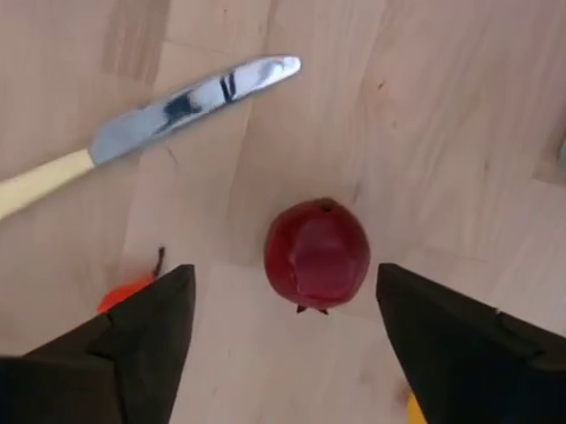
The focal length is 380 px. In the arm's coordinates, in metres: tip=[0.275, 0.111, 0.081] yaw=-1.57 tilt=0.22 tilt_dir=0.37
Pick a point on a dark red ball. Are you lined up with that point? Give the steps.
Dark red ball: pixel (316, 254)
Where the gripper would land: (282, 241)
Gap right in the image: about 0.014 m
Gap up in the image: about -0.005 m
Image right, in the arm's axes = (cos(yaw), sin(yaw)) = (cos(-1.57), sin(-1.57)) = (0.001, -1.000)
Image up, in the arm's axes = (-sin(yaw), cos(yaw)) = (1.000, 0.001)
Move = gap right * image right + gap up * image up = 0.014 * (0.001, -1.000) + (-0.005) * (1.000, 0.001) = (-0.005, -0.014) m
Target = tip + move = (0.275, 0.111) + (-0.005, -0.014) = (0.270, 0.097) m
Length of the move = sqrt((-0.005)^2 + (-0.014)^2) = 0.015 m
Lined up (within 0.02 m)? 0.015 < 0.02, so yes
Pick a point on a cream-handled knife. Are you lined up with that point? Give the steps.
Cream-handled knife: pixel (81, 153)
Where the gripper would land: (282, 241)
Gap right in the image: about -0.097 m
Gap up in the image: about 0.035 m
Image right, in the arm's axes = (cos(yaw), sin(yaw)) = (cos(-1.57), sin(-1.57)) = (0.001, -1.000)
Image up, in the arm's axes = (-sin(yaw), cos(yaw)) = (1.000, 0.001)
Move = gap right * image right + gap up * image up = -0.097 * (0.001, -1.000) + 0.035 * (1.000, 0.001) = (0.035, 0.097) m
Target = tip + move = (0.275, 0.111) + (0.035, 0.097) = (0.310, 0.208) m
Length of the move = sqrt(0.035^2 + 0.097^2) = 0.103 m
Lined up (within 0.02 m)? 0.103 >= 0.02, so no
